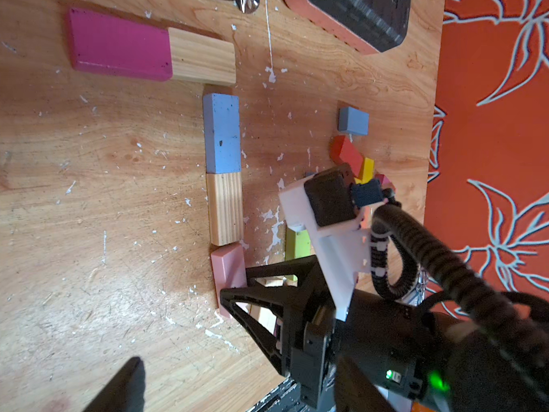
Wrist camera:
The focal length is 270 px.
the blue block located at column 221, row 132 lateral position vs fingertips: 0.015 m to the left.
gripper tip distance to the plain wood block located at column 202, row 57: 0.198 m.
gripper tip distance to the magenta block located at column 118, row 45: 0.180 m.
Image vertical correction to aim the gripper at the blue block located at column 221, row 132: Up.
the blue block located at column 221, row 132 depth (from camera): 0.225 m.
